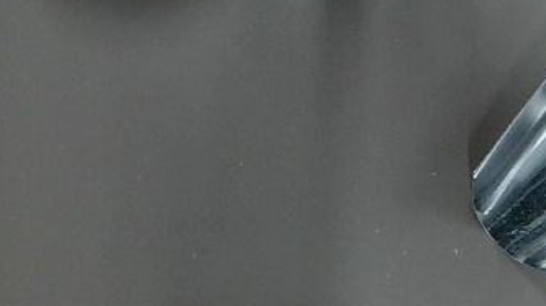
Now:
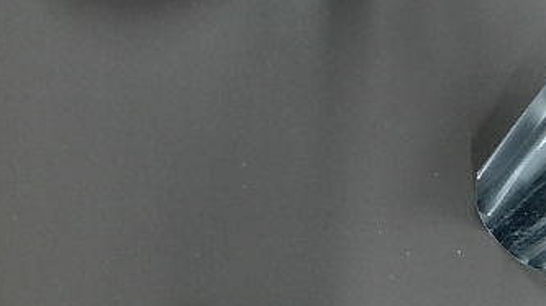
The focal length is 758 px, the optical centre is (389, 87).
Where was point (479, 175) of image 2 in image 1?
[476, 174]
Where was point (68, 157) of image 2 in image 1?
[65, 157]
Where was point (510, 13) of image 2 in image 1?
[507, 12]
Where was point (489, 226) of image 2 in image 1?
[486, 225]
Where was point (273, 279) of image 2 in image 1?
[270, 278]
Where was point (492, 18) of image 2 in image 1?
[489, 17]
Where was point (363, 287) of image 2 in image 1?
[360, 286]
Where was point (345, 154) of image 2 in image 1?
[342, 153]
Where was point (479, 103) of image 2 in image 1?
[476, 102]
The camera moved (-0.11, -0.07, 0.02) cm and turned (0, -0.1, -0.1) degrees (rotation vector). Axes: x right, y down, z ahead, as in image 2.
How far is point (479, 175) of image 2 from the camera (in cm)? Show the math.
Match in image 1: (476, 174)
Lens distortion: small
With the camera's turn undone = (476, 174) rotated by (0, 0.1, 0.1) degrees = (477, 174)
Parallax in x = 477 - 479 = -2 px, too small to triangulate
Estimated depth: about 39.9 cm
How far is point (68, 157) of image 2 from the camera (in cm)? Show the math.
Match in image 1: (65, 157)
Lens distortion: small
With the camera's turn undone = (65, 157) rotated by (0, 0.1, 0.1) degrees = (66, 156)
Parallax in x = 66 - 68 = -2 px, too small to triangulate
Estimated depth: about 41.8 cm
